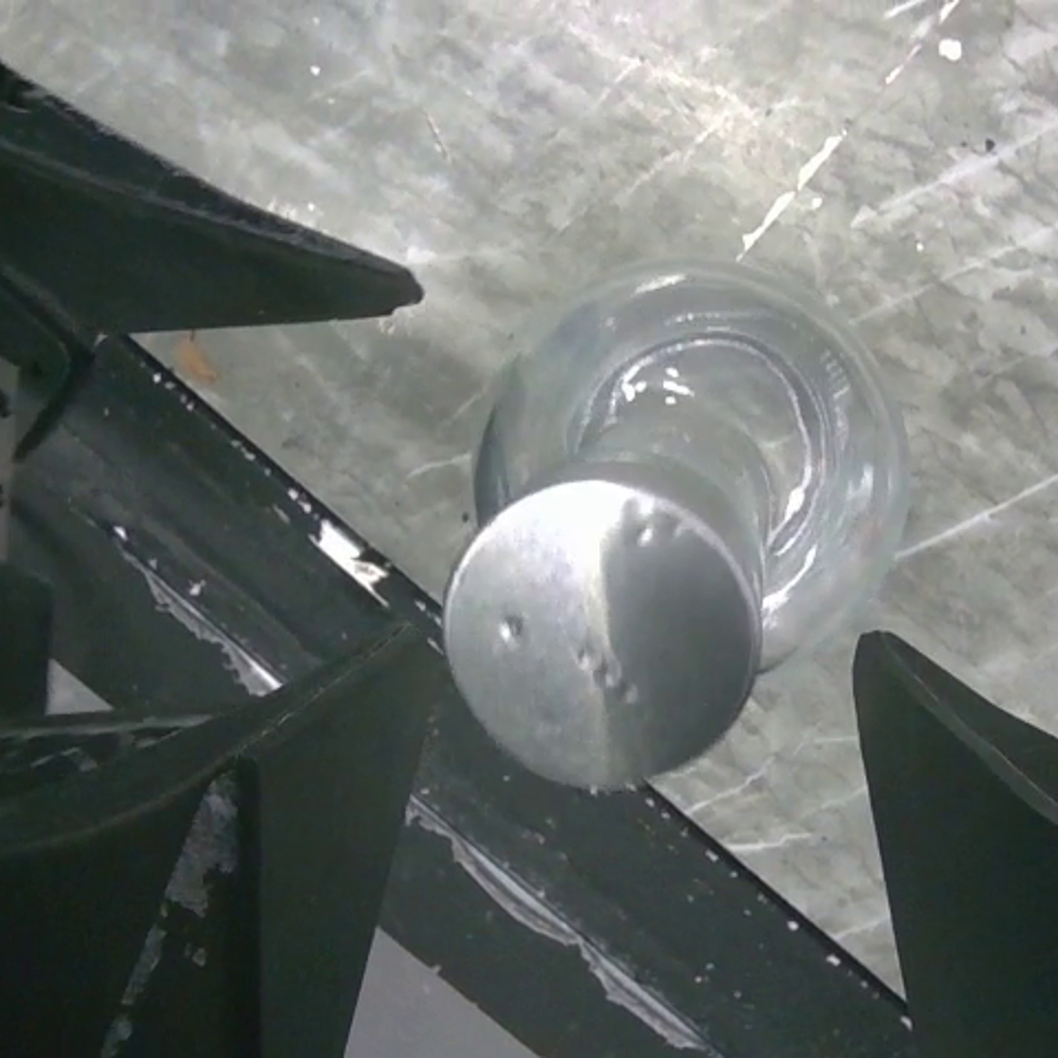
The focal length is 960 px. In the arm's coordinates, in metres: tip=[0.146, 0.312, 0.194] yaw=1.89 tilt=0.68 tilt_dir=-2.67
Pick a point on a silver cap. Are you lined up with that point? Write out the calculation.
Silver cap: at (605, 578)
Going straight down, the gripper lands at: (635, 644)
Error right in the image ≈ 0.005 m (measured in the arm's xy plane; from this camera angle, the point appears left of the landing spot)
Error up in the image ≈ 0.024 m
Image right, in the arm's axes = (cos(yaw), sin(yaw)) = (cos(1.89), sin(1.89)) = (-0.314, 0.949)
Image up, in the arm's axes = (-sin(yaw), cos(yaw)) = (-0.949, -0.314)
Move = error right × image right + error up × image up = 0.005 × (-0.314, 0.949) + 0.024 × (-0.949, -0.314) = (-0.024, -0.003) m
Target = tip + move = (0.146, 0.312) + (-0.024, -0.003) = (0.122, 0.309) m
Length of the move = √((-0.024)² + (-0.003)²) = 0.024 m
Lined up (within 0.02 m)? 0.024 ≥ 0.02, so no
